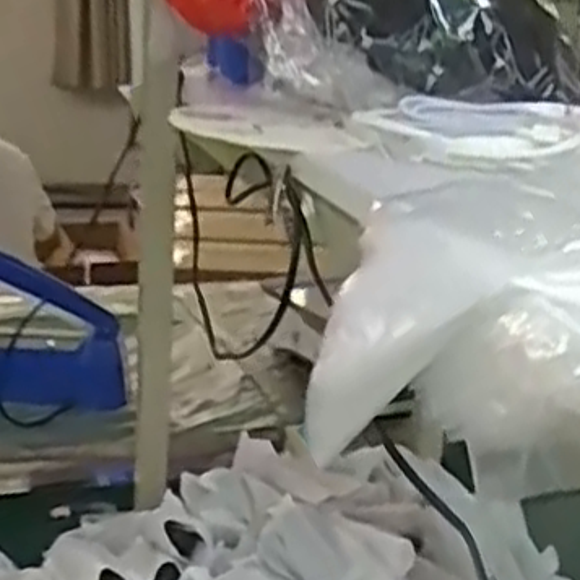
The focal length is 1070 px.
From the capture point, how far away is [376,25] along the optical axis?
78.2 cm

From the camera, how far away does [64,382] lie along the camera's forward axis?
133.7 cm

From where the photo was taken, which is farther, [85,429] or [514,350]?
[85,429]

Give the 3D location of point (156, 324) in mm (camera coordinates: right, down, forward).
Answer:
(-149, 38, 1206)

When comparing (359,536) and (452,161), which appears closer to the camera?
(452,161)

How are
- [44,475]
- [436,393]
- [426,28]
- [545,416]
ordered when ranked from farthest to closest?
1. [44,475]
2. [426,28]
3. [436,393]
4. [545,416]

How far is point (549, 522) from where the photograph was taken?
1092 mm

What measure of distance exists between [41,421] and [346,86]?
616 millimetres

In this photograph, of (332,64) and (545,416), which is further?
(332,64)

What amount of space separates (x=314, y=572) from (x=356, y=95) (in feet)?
1.164

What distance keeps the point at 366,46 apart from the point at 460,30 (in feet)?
0.244

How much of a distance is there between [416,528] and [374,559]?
16.5 cm

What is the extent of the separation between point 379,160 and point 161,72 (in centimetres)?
39.8

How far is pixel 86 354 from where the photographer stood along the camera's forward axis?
131.5 centimetres

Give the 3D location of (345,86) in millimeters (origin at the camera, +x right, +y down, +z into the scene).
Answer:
(41, -151, 803)

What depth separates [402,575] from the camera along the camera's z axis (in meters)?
0.741

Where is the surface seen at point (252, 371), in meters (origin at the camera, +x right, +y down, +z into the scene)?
(-0.049, 0.106, 1.397)

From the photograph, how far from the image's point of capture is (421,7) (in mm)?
795

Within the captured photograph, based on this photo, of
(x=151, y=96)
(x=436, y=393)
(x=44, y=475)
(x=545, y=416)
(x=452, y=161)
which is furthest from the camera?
(x=44, y=475)

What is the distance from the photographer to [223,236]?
2145 mm

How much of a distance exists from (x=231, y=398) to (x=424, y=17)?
0.699 metres

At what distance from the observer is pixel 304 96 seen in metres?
0.794

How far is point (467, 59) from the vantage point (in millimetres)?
799
